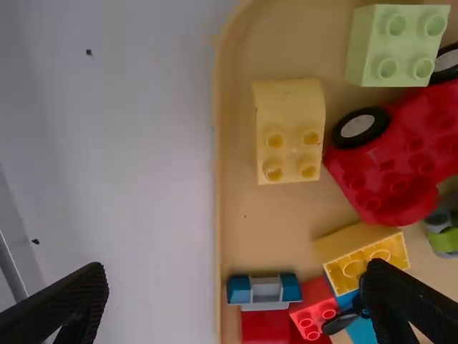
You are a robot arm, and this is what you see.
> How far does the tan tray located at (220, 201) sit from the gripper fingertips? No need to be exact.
3 inches
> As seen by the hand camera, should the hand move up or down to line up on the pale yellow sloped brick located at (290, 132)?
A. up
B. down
A.
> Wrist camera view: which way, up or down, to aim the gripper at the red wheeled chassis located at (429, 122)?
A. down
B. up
B.
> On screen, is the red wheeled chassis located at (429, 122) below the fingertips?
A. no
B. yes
A.
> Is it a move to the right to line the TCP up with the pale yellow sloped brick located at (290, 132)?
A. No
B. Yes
B.
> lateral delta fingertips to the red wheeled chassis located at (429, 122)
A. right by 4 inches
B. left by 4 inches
A.
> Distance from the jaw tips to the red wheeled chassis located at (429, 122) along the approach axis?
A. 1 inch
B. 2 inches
B.
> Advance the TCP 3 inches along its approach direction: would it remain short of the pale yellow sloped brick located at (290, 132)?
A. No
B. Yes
A.
